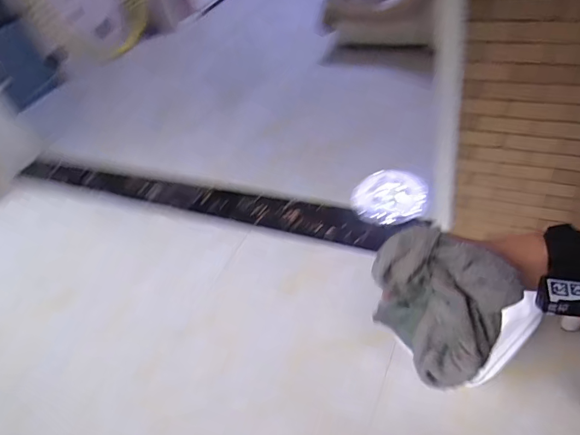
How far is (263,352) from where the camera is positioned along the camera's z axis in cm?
162.5

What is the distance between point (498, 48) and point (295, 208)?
113.4 cm

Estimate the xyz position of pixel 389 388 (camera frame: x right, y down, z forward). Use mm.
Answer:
(327, 559, 1388)

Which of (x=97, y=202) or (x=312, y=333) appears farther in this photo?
(x=97, y=202)

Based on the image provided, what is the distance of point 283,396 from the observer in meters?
1.468

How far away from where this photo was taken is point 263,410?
144.6 centimetres

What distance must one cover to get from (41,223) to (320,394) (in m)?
1.764

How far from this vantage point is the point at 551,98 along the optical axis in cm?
100.3

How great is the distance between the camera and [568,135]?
1045 millimetres

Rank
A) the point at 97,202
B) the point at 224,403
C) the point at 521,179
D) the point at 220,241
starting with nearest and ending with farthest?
the point at 521,179 < the point at 224,403 < the point at 220,241 < the point at 97,202

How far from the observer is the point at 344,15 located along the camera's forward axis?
2509mm

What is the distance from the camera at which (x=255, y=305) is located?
175.8cm

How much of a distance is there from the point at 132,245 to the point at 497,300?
220.2cm

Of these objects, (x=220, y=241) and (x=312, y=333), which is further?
(x=220, y=241)

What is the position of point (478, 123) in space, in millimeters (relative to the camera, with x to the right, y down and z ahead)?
(511, -255, 1125)

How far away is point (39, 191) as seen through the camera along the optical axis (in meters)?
2.357

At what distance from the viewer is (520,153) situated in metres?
1.136

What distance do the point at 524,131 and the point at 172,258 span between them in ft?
5.405

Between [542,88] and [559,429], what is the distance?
93.0 centimetres

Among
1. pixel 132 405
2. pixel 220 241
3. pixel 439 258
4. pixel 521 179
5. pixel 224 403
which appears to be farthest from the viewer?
pixel 220 241

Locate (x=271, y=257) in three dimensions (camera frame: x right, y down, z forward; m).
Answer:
(-0.072, 0.169, 1.837)

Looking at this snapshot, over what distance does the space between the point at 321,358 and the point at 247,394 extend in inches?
10.99

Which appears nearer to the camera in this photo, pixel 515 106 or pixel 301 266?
pixel 515 106
